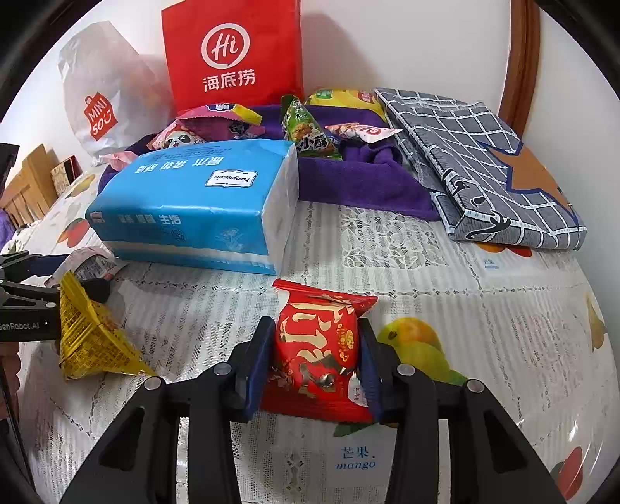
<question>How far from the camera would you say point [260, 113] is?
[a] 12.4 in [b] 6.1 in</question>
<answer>[a] 12.4 in</answer>
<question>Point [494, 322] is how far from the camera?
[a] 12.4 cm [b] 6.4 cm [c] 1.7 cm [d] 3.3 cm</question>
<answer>[a] 12.4 cm</answer>
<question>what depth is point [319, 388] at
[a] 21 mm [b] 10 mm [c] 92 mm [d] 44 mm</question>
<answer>[c] 92 mm</answer>
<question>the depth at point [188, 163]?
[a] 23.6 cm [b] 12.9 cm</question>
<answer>[b] 12.9 cm</answer>
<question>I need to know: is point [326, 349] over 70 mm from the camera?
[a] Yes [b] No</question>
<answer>[a] Yes</answer>
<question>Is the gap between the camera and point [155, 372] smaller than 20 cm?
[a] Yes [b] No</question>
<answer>[a] Yes</answer>
